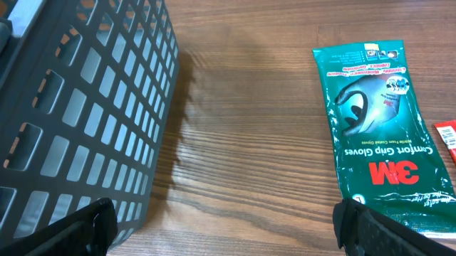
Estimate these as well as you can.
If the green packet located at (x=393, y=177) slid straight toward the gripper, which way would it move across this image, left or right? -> Left
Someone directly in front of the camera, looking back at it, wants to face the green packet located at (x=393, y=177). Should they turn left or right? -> Left
